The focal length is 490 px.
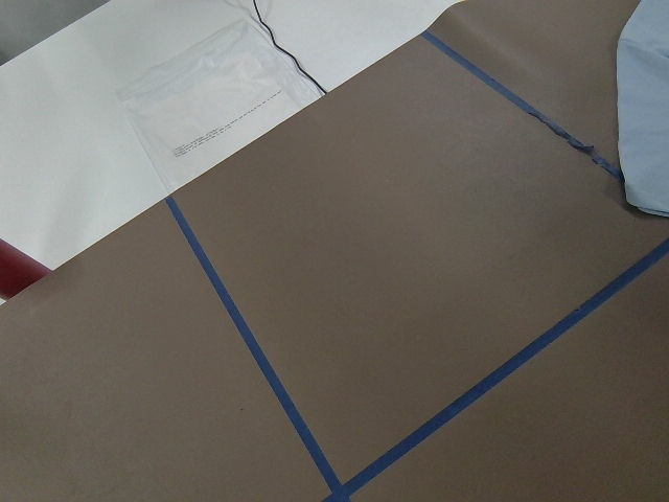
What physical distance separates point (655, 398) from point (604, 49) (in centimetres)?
40.8

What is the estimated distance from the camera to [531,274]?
0.467 m

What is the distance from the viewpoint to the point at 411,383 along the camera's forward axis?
0.442 meters

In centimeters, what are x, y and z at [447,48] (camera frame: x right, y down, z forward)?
(14.6, -26.5, 62.7)

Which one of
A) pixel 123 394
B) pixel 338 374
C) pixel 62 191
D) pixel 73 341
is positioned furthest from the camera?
pixel 62 191

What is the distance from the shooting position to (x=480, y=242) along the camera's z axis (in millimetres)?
493

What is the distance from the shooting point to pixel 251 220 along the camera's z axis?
22.18 inches

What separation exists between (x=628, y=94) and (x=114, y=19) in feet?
3.147

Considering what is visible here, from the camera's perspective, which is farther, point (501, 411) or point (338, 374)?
point (338, 374)

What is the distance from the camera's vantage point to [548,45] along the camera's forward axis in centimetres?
59.5

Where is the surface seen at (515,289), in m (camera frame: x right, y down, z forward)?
(0.172, 0.034, 0.463)

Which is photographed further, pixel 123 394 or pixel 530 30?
pixel 530 30

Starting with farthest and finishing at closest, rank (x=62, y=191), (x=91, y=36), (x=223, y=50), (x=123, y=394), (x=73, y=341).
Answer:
(x=91, y=36), (x=223, y=50), (x=62, y=191), (x=73, y=341), (x=123, y=394)

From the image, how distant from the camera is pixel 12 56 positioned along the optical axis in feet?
3.533

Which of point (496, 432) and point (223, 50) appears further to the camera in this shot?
point (223, 50)

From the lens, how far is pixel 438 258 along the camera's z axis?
0.493 metres

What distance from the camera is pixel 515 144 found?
21.17 inches

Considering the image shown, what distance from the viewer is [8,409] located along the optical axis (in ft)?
1.680

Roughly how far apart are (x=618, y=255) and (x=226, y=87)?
0.657 metres

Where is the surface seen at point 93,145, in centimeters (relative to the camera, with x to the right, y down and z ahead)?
(-41.8, -18.7, 84.1)

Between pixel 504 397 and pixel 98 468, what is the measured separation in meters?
0.383

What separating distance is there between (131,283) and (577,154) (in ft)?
1.679

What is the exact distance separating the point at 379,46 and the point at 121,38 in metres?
0.530
